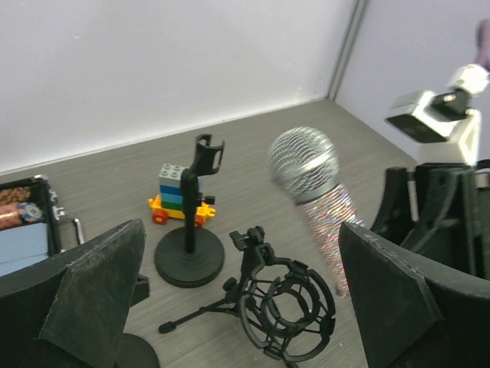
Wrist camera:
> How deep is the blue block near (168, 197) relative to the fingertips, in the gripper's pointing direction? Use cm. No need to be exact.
27 centimeters.
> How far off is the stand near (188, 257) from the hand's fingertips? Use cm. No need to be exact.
40 centimeters.
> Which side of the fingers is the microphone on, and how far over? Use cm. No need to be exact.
4 centimeters to the right.
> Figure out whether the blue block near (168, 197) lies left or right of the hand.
Left.
